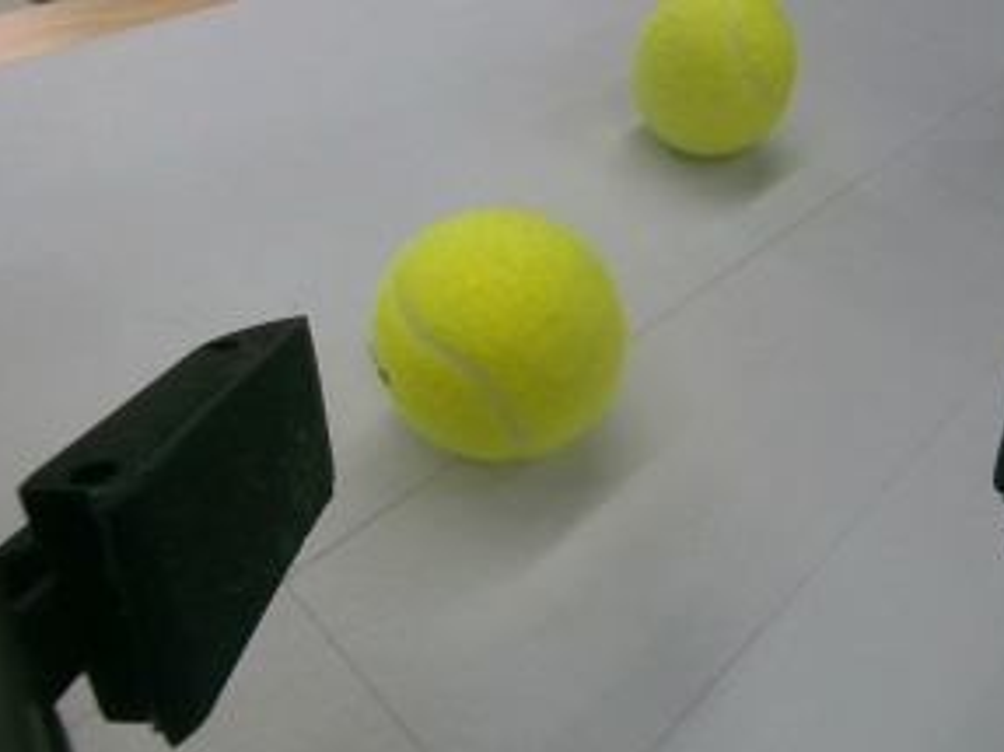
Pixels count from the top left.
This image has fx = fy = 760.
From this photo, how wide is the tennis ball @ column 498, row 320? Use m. Approx. 0.062 m
